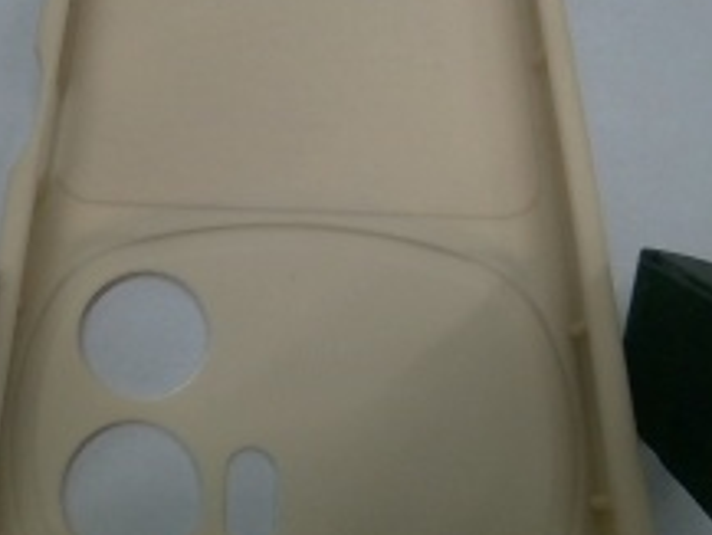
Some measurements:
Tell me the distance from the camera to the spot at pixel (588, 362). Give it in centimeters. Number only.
9.3
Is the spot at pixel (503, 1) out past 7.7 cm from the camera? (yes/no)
yes
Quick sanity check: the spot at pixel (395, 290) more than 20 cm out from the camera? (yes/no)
no
